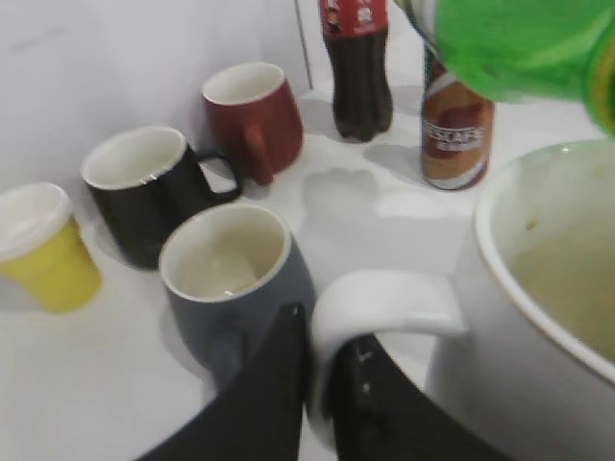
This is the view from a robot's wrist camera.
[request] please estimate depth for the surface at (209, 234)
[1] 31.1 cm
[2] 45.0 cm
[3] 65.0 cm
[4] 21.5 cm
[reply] [1]
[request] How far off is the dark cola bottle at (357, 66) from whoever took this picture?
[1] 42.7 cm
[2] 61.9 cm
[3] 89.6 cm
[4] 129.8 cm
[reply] [1]
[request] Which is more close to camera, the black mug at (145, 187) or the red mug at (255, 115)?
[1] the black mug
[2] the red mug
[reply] [1]
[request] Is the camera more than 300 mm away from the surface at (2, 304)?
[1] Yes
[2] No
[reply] [1]
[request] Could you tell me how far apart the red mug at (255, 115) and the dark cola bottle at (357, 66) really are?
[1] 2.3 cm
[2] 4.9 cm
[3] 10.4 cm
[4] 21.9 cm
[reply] [3]
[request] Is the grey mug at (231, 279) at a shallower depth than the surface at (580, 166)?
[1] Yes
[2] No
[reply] [2]
